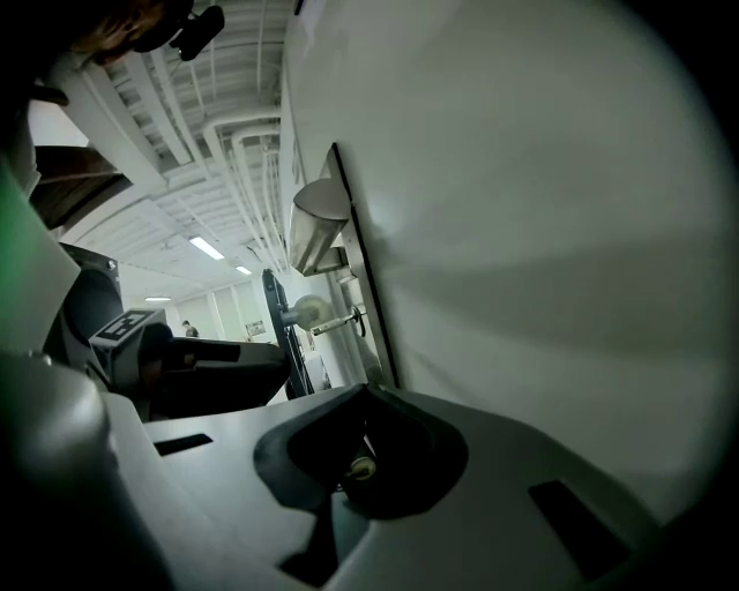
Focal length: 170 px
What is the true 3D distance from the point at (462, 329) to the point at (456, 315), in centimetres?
About 0.9 cm.
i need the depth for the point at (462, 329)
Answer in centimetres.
About 9.3 cm.
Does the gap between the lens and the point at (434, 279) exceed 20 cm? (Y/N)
N.
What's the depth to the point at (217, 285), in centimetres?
About 421.7 cm.
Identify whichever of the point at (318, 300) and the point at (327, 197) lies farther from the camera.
The point at (318, 300).
